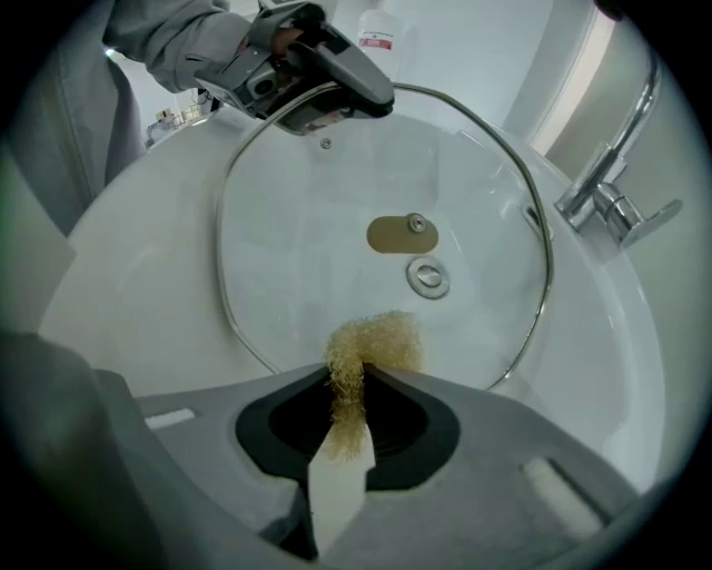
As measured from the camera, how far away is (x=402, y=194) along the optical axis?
0.950 feet

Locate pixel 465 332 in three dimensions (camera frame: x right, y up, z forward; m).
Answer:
(0.139, -0.063, 0.181)

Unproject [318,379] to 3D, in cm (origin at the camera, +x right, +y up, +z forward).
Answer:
(-1.9, -5.2, 8.2)

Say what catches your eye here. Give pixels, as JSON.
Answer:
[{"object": "sponge", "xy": [373, 341]}, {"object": "glass pot lid", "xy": [379, 167]}, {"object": "brown knob", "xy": [399, 235]}, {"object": "faucet", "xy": [606, 189]}]

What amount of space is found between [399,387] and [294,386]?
50 millimetres

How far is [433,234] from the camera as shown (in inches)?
9.98

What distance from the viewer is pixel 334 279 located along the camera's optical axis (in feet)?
0.670

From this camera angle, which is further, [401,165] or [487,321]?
[401,165]

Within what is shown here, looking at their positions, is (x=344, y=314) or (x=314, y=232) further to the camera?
(x=314, y=232)

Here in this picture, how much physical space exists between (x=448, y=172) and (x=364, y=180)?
16.2 cm

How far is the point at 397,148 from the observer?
0.286m

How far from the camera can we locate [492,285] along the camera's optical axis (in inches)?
7.25

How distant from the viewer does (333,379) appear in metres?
0.092

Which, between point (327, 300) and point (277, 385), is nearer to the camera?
point (277, 385)

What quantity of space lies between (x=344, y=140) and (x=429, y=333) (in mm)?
370

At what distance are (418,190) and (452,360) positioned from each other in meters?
0.299

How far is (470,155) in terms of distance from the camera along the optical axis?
0.207m

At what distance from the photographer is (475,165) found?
0.201 meters
